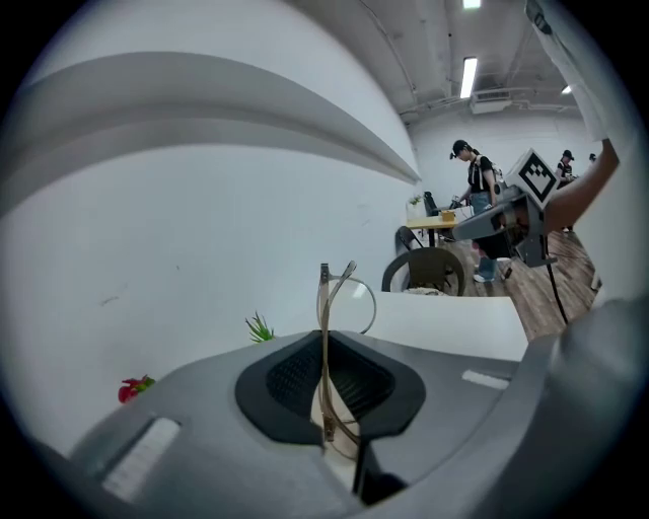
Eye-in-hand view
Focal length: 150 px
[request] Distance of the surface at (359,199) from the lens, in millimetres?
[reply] About 882 millimetres
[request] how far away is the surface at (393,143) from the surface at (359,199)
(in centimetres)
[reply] About 90.5 centimetres
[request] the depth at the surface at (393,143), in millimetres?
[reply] About 1179 millimetres
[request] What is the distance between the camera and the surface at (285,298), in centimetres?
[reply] About 47.2 centimetres
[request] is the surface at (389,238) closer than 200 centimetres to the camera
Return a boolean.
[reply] True
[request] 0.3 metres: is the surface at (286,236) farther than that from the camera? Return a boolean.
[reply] True
